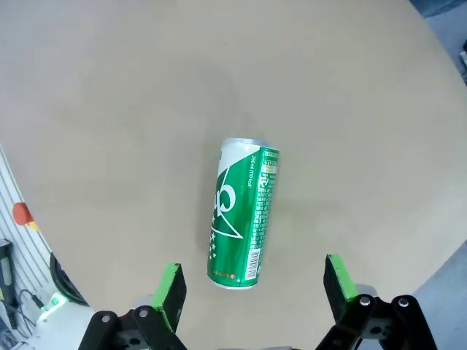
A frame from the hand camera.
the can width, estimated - 1.9 inches
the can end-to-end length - 5.4 inches
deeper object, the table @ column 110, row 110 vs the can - the table
